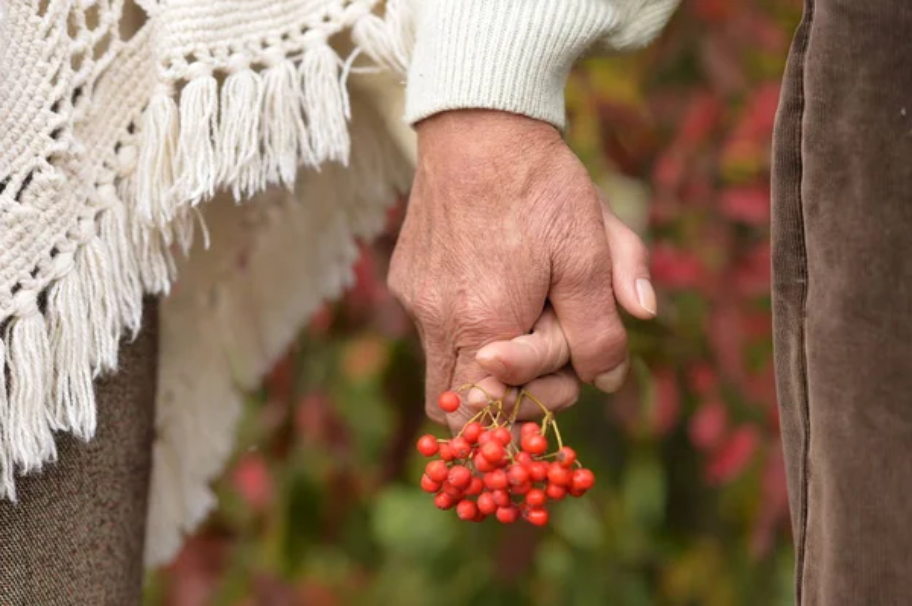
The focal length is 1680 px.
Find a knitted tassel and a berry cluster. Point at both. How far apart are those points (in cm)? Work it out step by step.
Knitted tassel: pixel (72, 357), depth ≈ 74.9 cm
Berry cluster: pixel (500, 467), depth ≈ 74.3 cm
Difference in the image plane ≈ 19.7 cm
Depth difference = 74.9 - 74.3 = 0.6 cm
Distance = √(difference in the image plane² + depth difference²) = √(19.7² + 0.6²) = 19.7 cm
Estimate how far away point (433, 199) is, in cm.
77.0
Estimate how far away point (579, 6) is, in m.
0.753
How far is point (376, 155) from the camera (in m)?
0.902
